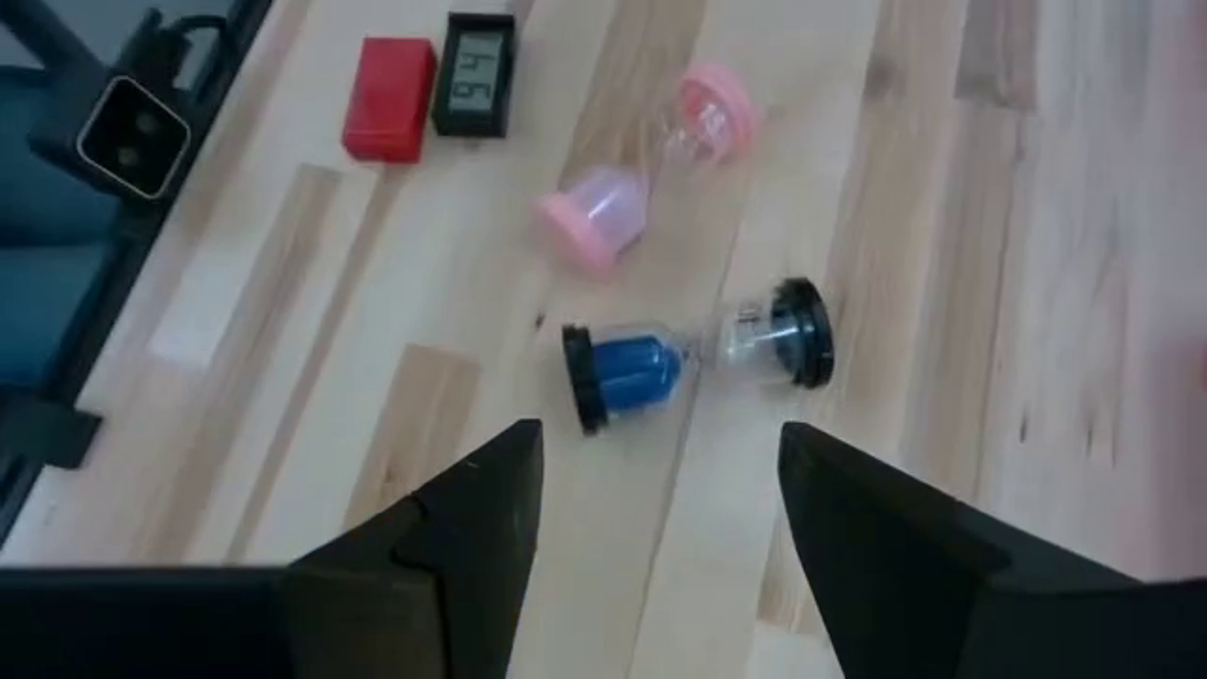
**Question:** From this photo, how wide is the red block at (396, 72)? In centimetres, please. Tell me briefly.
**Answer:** roughly 3.7 centimeters

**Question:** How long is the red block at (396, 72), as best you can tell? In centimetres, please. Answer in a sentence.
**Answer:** It's about 6.3 centimeters long.

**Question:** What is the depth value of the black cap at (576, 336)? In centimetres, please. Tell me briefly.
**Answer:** Approximately 23.9 centimeters.

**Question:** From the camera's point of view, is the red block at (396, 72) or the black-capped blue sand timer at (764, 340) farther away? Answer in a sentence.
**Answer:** I think the red block.

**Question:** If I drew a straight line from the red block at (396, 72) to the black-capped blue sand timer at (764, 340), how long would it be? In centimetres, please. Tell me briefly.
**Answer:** Best guess: 21.9 centimeters.

